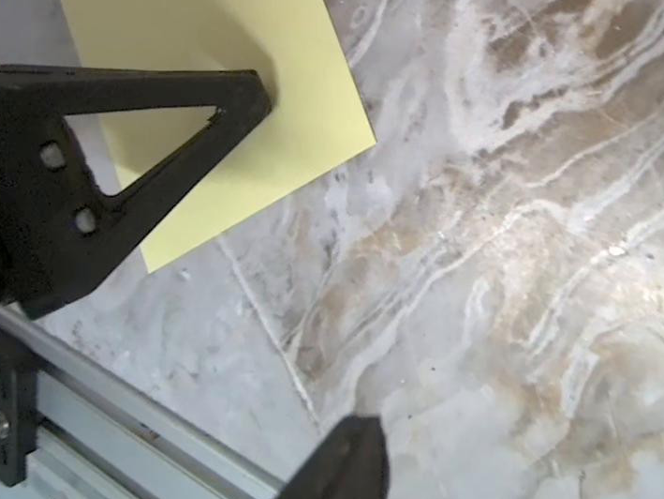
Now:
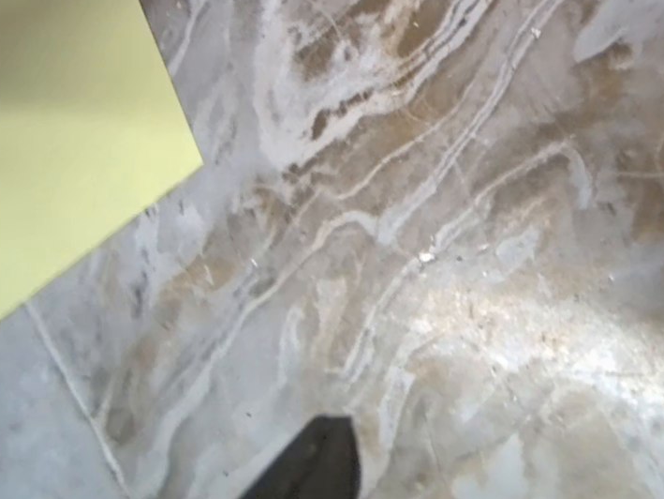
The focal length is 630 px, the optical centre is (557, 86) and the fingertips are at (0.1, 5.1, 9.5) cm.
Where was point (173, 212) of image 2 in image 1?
[363, 180]
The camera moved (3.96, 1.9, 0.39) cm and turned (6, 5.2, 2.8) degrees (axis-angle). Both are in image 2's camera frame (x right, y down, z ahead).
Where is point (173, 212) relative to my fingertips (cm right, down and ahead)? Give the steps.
Same point in image 1: (363, 180)
Lens distortion: small
Corrected for the turn = (363, 180) rotated by (-6, -5.2, -2.8) degrees = (300, 265)
Disparity in x = 300 - 173 = 127 px
Pixels from centre = 300 - 557 = -257 px
Depth = (focal length · move right - pixels from centre · move ahead) / disparity = (630 · 3.96 - (-257) · 0.39) / 127 = (2494.8 - (-100.23)) / 127 = 2595.03 / 127 = 20.4 cm
Right of the camera ≈ -12.4 cm
Down from the camera ≈ 3.8 cm
From the fingertips = (right, down, depth) - fingertips = (-12.4, 3.8, 20.4) - (0.1, 5.1, 9.5) = (-12.5, -1.3, 10.9) cm
If I closed now, would that point be between the fingertips? no
